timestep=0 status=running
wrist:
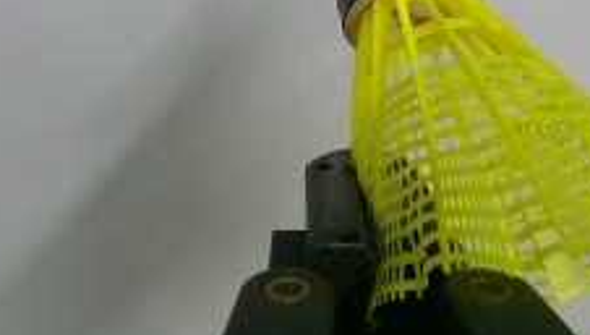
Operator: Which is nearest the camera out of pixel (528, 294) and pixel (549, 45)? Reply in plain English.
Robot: For pixel (528, 294) versus pixel (549, 45), closer to the camera is pixel (528, 294).
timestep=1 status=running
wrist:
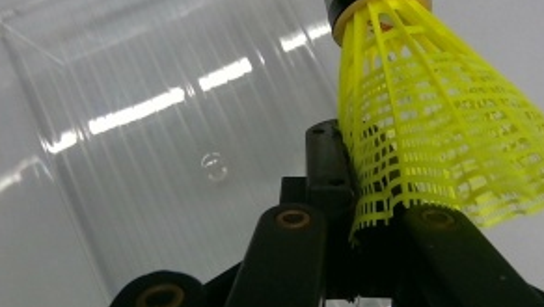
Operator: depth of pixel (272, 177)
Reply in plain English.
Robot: The scene depth at pixel (272, 177) is 0.215 metres.
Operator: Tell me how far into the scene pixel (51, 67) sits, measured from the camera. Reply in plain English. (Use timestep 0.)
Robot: Pixel (51, 67) sits 0.183 metres from the camera.
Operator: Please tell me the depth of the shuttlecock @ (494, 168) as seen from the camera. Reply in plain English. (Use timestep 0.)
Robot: Relative to the camera, the shuttlecock @ (494, 168) sits at a depth of 0.085 metres.
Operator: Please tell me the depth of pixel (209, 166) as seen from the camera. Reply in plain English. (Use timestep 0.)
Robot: The distance between the lens and pixel (209, 166) is 0.188 metres.
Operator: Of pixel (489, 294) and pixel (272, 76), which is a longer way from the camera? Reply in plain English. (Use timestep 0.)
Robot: Of pixel (489, 294) and pixel (272, 76), the one with the larger depth is pixel (272, 76).
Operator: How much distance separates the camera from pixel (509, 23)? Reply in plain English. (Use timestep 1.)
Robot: The range from the camera to pixel (509, 23) is 0.224 metres.
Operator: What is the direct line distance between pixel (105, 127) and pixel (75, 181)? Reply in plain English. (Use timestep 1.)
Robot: distance from pixel (105, 127) to pixel (75, 181) is roughly 0.031 metres
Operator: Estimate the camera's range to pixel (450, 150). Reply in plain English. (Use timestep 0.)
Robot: Relative to the camera, pixel (450, 150) sits at a depth of 0.085 metres.
